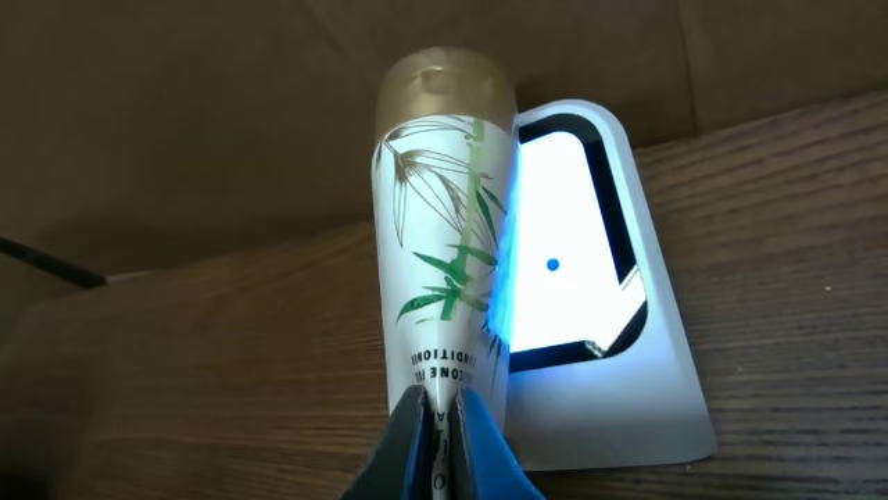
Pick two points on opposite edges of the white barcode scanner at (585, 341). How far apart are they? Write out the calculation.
Physical size ≈ 13.1 cm
Opposite edges: (523, 113), (619, 466)
Size in the image = √((619 − 523)² + (466 − 113)²) = 366 px
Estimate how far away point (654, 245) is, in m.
0.143
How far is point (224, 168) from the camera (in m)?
0.329
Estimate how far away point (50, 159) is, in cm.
35.4
